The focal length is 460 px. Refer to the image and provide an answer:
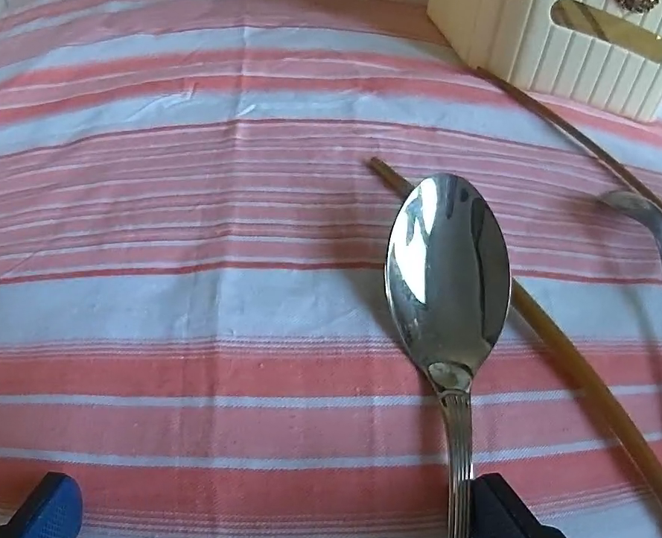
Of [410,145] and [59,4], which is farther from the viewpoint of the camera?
[59,4]

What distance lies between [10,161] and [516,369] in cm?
22.8

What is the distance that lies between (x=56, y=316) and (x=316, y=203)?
9.8 cm

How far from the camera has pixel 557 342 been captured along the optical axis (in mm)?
136

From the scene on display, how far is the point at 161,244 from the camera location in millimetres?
149

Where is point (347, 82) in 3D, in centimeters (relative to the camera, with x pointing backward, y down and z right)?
(-22.2, -9.6, 1.0)

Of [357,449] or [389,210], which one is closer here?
[357,449]

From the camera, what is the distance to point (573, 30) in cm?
21.2

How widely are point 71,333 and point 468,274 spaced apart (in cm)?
12.4

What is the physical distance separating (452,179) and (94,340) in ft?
0.406

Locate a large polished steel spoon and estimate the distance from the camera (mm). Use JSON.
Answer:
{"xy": [450, 271], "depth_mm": 138}

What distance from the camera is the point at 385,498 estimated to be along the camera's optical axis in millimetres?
105

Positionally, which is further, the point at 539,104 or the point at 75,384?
the point at 539,104

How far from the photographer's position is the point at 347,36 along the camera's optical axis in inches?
10.24

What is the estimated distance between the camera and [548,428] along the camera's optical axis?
0.393 ft

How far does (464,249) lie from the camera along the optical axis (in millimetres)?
140

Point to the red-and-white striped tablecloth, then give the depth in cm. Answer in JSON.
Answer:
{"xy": [52, 301], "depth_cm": 13.2}

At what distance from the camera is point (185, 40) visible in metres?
0.249

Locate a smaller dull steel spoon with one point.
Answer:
(661, 234)

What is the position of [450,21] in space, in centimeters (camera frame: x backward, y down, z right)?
(-26.7, -16.6, 8.3)
